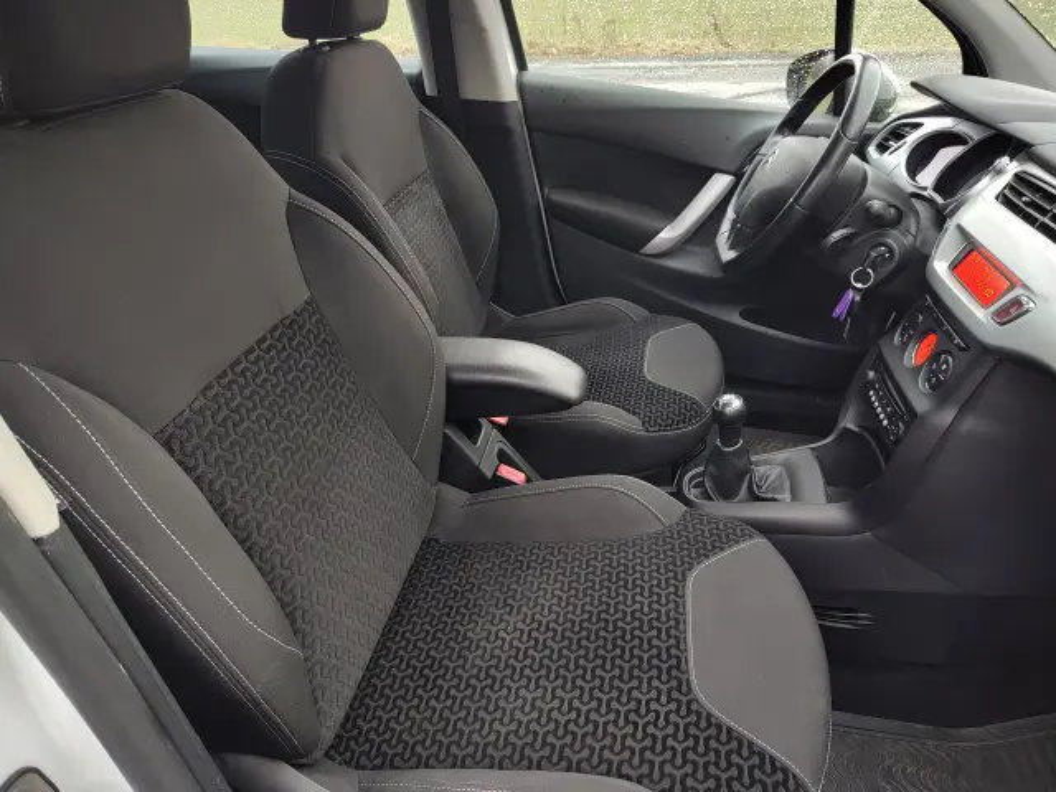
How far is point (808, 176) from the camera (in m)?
1.111
